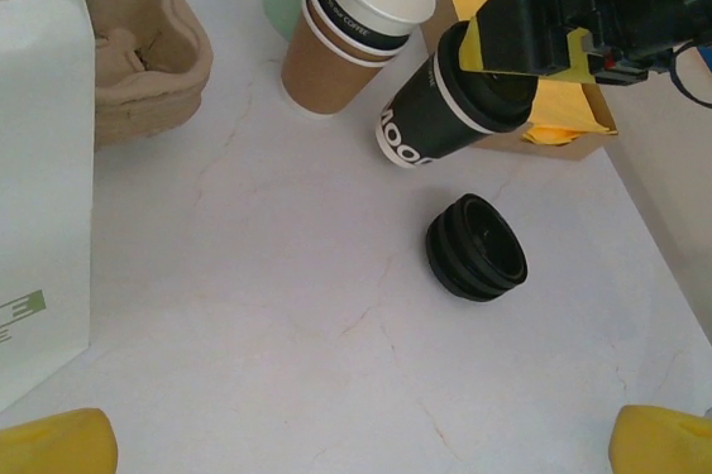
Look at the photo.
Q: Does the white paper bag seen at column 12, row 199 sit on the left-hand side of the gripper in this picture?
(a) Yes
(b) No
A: (a)
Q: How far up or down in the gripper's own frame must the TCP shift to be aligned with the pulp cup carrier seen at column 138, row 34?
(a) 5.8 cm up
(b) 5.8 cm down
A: (a)
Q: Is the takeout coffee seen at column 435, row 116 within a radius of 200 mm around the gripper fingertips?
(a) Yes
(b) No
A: (b)
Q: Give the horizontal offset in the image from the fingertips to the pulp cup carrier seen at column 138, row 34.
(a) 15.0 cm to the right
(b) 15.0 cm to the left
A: (b)
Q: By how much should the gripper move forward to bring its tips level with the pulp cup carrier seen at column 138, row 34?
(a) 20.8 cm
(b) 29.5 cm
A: (b)
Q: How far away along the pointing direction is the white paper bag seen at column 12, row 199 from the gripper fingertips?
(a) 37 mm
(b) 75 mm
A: (a)
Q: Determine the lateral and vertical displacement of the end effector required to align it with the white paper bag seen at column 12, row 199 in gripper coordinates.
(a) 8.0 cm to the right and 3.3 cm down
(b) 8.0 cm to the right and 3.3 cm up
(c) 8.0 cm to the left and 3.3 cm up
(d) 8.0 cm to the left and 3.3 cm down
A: (c)
